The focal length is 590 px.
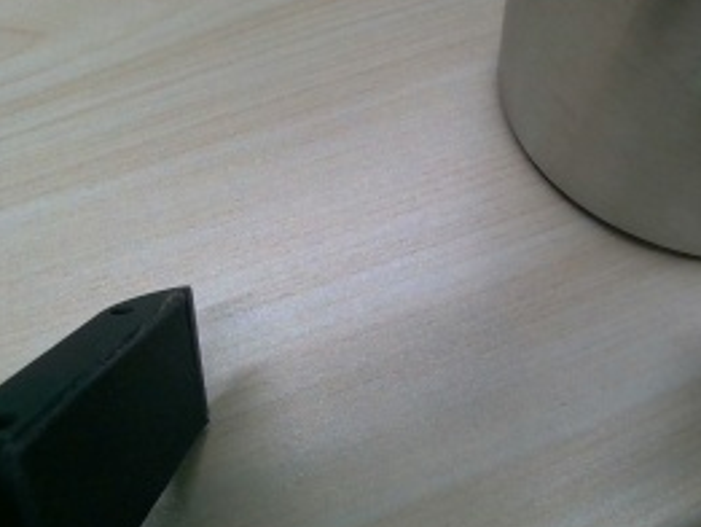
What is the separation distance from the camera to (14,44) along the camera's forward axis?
0.149m

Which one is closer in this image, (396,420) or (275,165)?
(396,420)

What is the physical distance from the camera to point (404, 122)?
0.406ft

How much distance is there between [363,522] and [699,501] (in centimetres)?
5.1

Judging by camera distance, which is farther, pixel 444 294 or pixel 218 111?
pixel 218 111

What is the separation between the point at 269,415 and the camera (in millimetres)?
97

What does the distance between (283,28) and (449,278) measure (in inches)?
3.02

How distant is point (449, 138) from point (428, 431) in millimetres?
60

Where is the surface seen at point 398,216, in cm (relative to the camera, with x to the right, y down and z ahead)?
(1.0, -0.9, 11.2)

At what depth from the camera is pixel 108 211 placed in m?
0.121

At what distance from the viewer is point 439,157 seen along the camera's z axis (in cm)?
11.8

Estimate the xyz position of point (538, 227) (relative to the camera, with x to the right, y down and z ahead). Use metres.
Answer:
(0.036, -0.007, 0.107)

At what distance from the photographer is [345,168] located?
0.120m

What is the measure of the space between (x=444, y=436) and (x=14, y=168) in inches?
4.04

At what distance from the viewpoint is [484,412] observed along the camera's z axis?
92mm

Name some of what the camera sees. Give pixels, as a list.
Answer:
- can [694, 92]

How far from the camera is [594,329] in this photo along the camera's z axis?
96 mm
